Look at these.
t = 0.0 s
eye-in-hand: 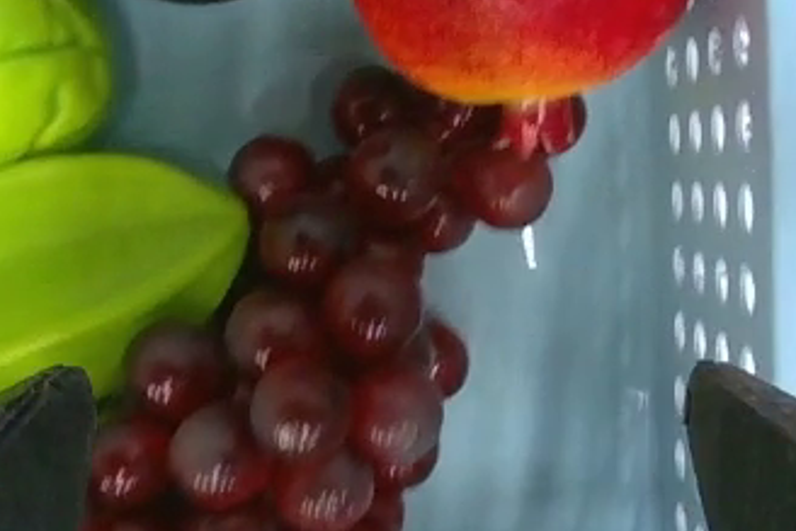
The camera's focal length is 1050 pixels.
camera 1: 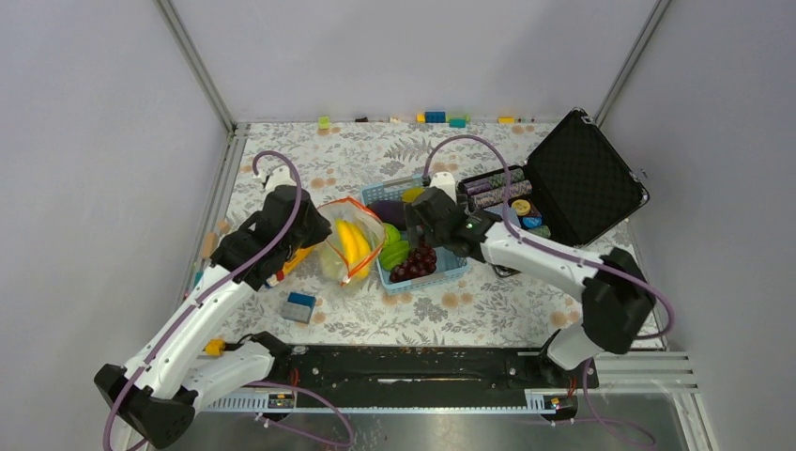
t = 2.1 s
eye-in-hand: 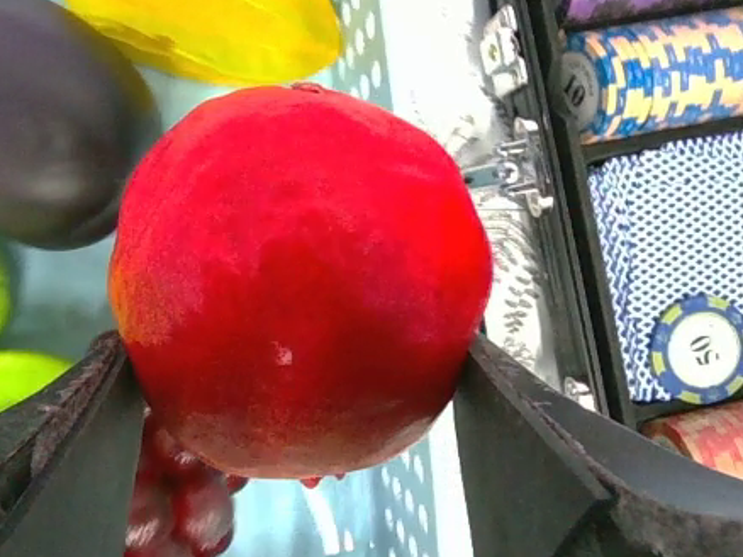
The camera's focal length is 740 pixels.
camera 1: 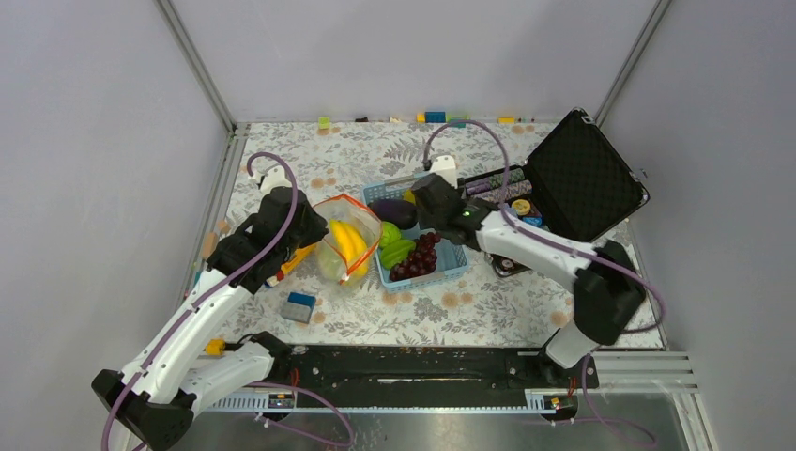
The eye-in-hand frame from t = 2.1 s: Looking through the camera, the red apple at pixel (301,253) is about 11.3cm away.
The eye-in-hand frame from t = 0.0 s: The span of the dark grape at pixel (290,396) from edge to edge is 1.9cm.
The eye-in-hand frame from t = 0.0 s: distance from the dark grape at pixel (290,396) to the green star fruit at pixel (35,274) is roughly 6.2cm
